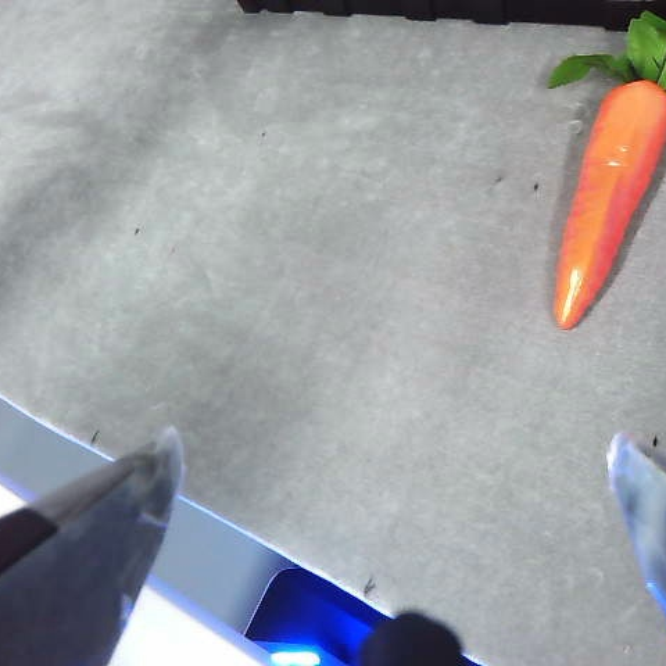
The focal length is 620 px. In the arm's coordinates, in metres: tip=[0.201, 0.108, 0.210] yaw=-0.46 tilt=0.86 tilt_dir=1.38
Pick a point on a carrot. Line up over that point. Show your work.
Carrot: pixel (612, 194)
Where the gripper would land: (516, 557)
Error right in the picture ≈ 0.068 m
Error up in the picture ≈ 0.174 m
Picture right, in the arm's axes = (cos(yaw), sin(yaw)) = (cos(-0.46), sin(-0.46)) = (0.896, -0.444)
Picture up, in the arm's axes = (-sin(yaw), cos(yaw)) = (0.444, 0.896)
Move = error right × picture right + error up × picture up = 0.068 × (0.896, -0.444) + 0.174 × (0.444, 0.896) = (0.138, 0.126) m
New position = tip + move = (0.201, 0.108) + (0.138, 0.126) = (0.339, 0.234) m
Length of the move = √(0.138² + 0.126²) = 0.187 m
Lined up already (within 0.02 m)? 0.187 ≥ 0.02, so no
